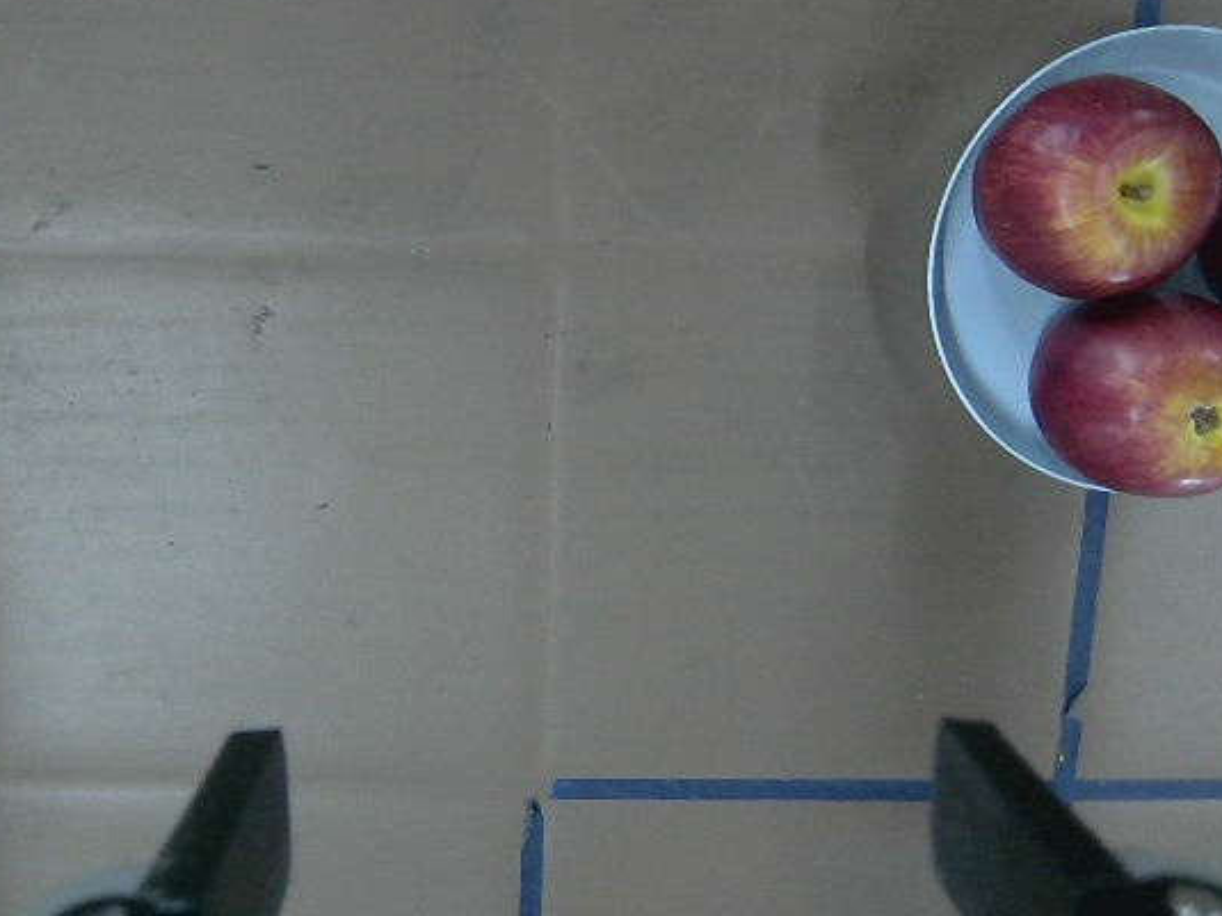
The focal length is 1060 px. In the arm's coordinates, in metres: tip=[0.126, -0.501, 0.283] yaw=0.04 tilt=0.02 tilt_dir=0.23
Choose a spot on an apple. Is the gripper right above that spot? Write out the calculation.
Apple: at (1102, 174)
Going straight down, the gripper lands at: (545, 442)
Gap right in the picture ≈ 0.188 m
Gap up in the picture ≈ 0.101 m
Picture right, in the arm's axes = (cos(yaw), sin(yaw)) = (cos(0.04), sin(0.04)) = (0.999, 0.040)
Picture up, in the arm's axes = (-sin(yaw), cos(yaw)) = (-0.040, 0.999)
Move = gap right · picture right + gap up · picture up = 0.188 · (0.999, 0.040) + 0.101 · (-0.040, 0.999) = (0.184, 0.108) m
Goal = tip + move = (0.126, -0.501) + (0.184, 0.108) = (0.310, -0.393) m
Distance to move = √(0.184² + 0.108²) = 0.213 m
Lined up (within 0.02 m)? 0.213 ≥ 0.02, so no
